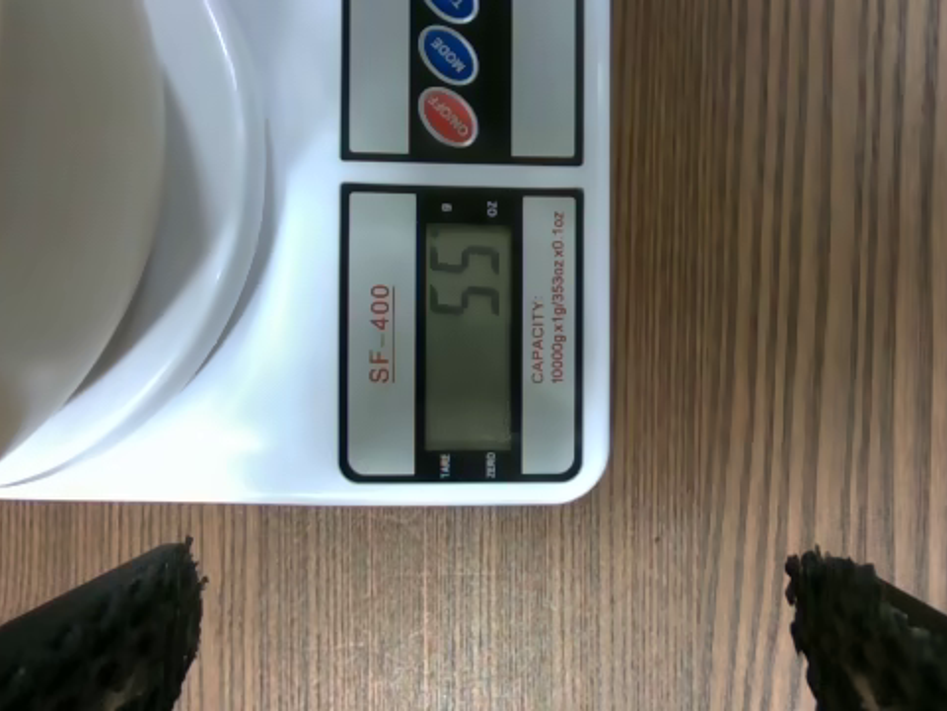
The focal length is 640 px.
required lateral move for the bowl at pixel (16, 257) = left
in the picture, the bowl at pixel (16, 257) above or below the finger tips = above
